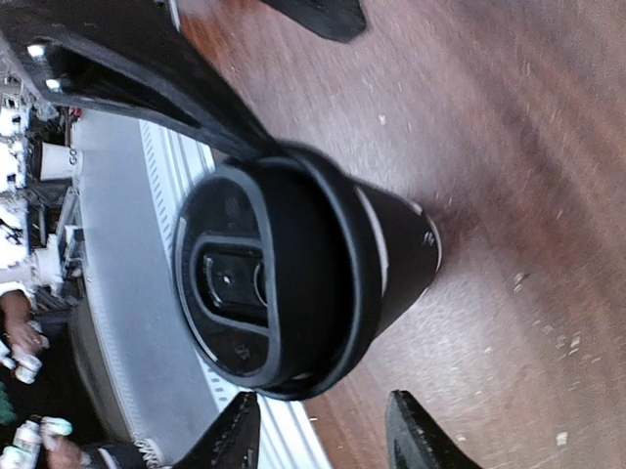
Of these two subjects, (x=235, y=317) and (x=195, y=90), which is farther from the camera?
(x=235, y=317)

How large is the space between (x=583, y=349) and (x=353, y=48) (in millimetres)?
231

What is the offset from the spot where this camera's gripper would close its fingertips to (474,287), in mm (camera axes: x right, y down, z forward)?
(84, -24, 73)

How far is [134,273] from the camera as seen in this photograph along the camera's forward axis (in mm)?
421

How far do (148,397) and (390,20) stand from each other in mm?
579

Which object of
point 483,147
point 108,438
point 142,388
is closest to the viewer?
point 483,147

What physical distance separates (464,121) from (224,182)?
137 mm

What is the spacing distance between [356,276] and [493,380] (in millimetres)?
141

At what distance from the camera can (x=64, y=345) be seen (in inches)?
27.09

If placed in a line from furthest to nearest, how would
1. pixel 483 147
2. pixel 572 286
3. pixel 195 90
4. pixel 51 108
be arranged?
pixel 51 108 → pixel 483 147 → pixel 572 286 → pixel 195 90

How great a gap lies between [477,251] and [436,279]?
0.029 metres

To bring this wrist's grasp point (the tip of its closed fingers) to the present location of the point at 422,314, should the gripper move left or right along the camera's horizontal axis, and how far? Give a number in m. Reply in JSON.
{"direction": "right", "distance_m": 0.060}

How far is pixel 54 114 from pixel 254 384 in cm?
107.0

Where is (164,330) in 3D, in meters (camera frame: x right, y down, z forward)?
(-0.191, 0.124, 0.373)

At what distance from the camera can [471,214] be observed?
0.165 metres

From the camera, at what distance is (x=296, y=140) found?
23.5cm

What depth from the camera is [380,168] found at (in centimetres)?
19.7

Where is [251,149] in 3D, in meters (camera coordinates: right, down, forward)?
(-0.018, -0.023, 0.087)

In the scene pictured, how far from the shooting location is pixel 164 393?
1.300 ft

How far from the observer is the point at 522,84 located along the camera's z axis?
0.464 feet

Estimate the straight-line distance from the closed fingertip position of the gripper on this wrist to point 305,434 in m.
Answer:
0.192

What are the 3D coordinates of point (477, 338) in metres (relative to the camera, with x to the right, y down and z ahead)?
(0.089, 0.060, 0.164)

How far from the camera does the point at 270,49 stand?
248mm

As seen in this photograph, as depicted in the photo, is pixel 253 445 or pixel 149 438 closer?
pixel 253 445

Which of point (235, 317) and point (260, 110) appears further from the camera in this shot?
point (260, 110)

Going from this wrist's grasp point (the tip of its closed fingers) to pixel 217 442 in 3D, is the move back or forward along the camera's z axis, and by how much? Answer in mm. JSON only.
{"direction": "back", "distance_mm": 28}

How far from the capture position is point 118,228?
45.5 centimetres
